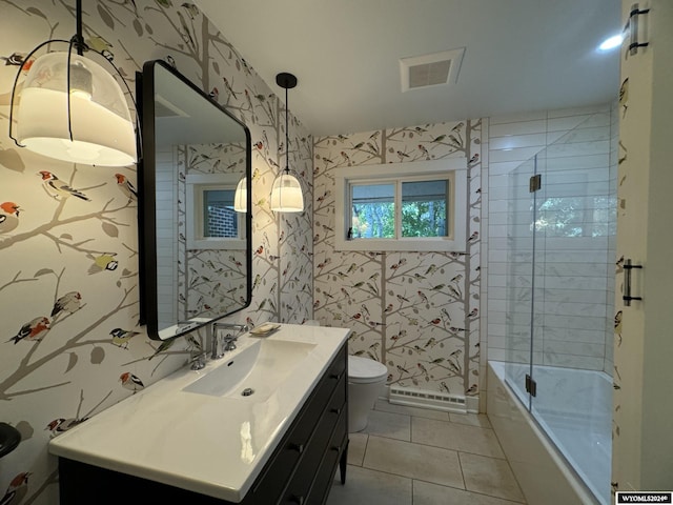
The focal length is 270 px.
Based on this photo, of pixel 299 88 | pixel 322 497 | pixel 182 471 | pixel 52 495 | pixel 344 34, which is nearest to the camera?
pixel 182 471

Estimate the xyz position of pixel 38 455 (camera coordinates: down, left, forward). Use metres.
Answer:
(0.49, 0.72, 0.65)

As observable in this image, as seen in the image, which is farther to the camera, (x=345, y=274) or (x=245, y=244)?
(x=345, y=274)

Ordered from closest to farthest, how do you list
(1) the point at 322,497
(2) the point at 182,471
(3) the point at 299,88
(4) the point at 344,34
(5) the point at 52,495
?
(2) the point at 182,471 < (5) the point at 52,495 < (1) the point at 322,497 < (4) the point at 344,34 < (3) the point at 299,88

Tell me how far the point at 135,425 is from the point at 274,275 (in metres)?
1.17

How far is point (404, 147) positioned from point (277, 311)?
1.73 m

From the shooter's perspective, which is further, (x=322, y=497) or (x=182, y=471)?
(x=322, y=497)

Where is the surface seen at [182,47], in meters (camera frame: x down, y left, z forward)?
(-0.84, 0.63, 1.10)

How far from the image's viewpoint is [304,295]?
2355 millimetres

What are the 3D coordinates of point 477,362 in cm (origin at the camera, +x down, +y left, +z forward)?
(91, -117, 222)

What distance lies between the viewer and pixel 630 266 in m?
0.74

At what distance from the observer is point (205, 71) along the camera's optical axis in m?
1.23

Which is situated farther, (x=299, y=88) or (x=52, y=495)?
(x=299, y=88)

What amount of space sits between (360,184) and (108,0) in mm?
2014

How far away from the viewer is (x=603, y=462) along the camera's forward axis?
4.31ft

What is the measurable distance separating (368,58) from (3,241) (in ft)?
5.44

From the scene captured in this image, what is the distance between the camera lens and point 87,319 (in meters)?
0.76

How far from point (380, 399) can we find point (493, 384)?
93 centimetres

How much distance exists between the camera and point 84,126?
55cm

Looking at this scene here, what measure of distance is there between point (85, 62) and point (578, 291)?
105 inches

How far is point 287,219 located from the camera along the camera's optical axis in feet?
6.64

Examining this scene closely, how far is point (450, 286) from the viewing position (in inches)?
88.8

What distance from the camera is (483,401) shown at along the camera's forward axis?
7.26ft
